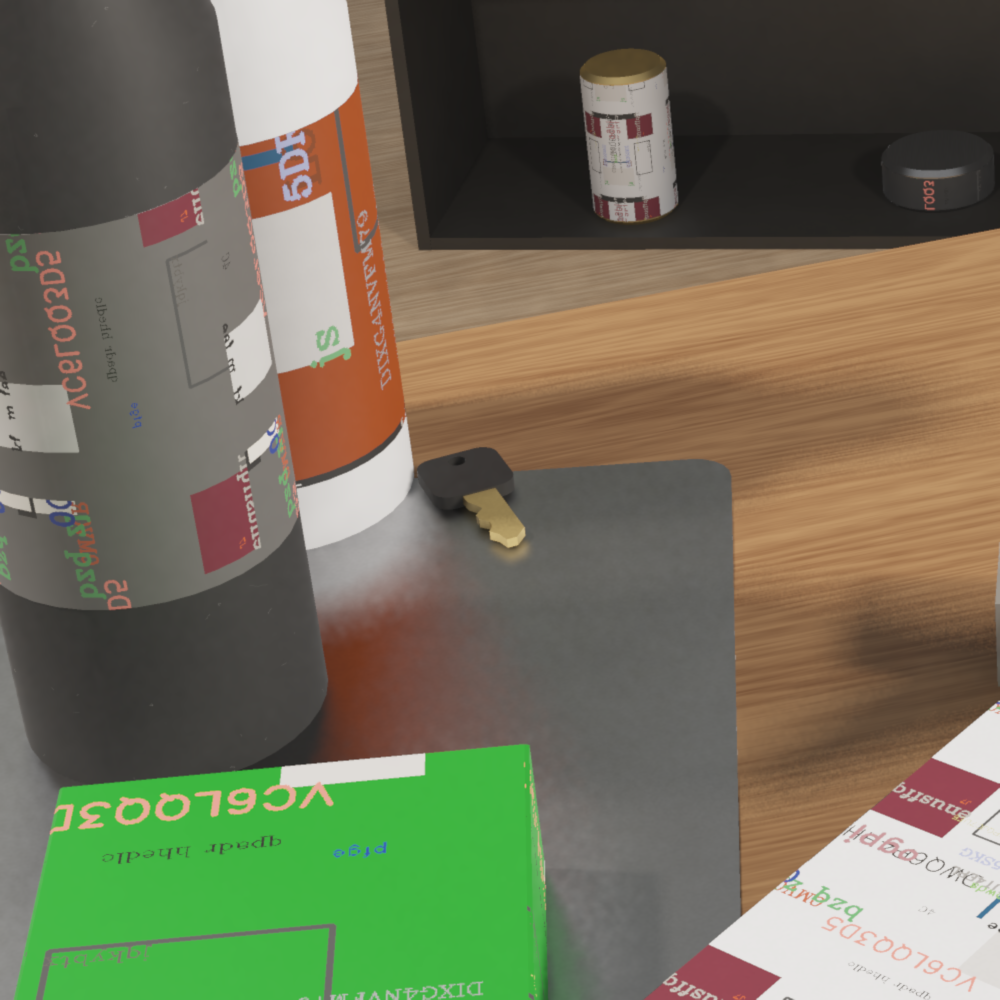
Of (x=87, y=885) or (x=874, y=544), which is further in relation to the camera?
(x=874, y=544)

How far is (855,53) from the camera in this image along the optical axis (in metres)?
2.35

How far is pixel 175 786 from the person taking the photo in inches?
19.96

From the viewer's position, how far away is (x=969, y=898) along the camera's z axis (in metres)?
0.45

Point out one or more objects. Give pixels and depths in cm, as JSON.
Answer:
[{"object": "key", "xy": [474, 489], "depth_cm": 63.5}]

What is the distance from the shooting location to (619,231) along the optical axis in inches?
89.59

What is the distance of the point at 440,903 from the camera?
47.0 centimetres

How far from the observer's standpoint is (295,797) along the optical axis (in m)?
0.50

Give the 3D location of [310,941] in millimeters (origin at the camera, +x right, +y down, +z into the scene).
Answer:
(-30, 70, 465)

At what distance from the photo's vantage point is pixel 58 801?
0.51m

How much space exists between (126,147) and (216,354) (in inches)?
1.75

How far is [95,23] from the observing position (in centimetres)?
48.8

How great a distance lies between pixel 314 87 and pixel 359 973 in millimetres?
202

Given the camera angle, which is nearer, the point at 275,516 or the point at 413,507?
the point at 275,516

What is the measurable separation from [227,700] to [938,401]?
0.623ft

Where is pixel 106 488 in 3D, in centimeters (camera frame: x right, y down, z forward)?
(-7.0, -0.2, 52.3)

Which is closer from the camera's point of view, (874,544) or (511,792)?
(511,792)

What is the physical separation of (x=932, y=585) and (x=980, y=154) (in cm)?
169.8
